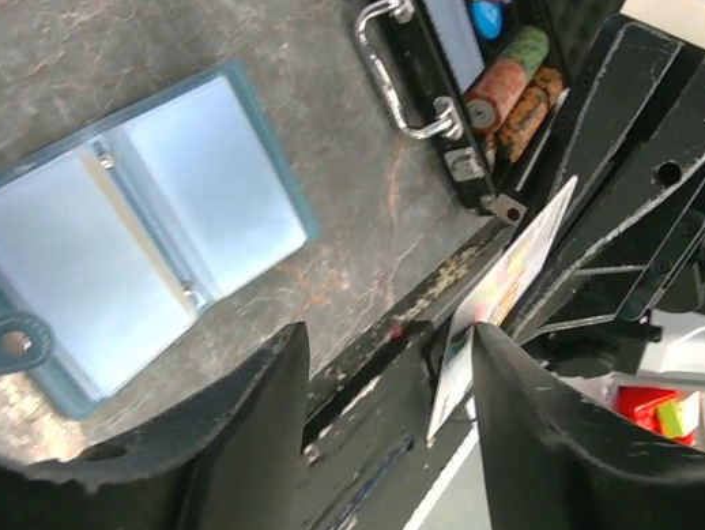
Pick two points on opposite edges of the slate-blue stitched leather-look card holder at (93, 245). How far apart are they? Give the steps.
Real size ≈ 10.1 cm
Edges: (68, 138), (168, 343)
Size in the image = √((168 - 68)² + (343 - 138)²) = 228 px
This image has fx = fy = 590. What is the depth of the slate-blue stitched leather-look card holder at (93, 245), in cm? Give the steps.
Depth = focal length × real size / size in the image = 590 × 10.1 / 228 = 26.1 cm
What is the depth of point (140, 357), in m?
0.267
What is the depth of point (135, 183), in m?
0.266
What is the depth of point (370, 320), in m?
0.418
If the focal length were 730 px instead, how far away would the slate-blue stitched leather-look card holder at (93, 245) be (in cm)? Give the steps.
Depth = focal length × real size / size in the image = 730 × 10.1 / 228 = 32.3 cm
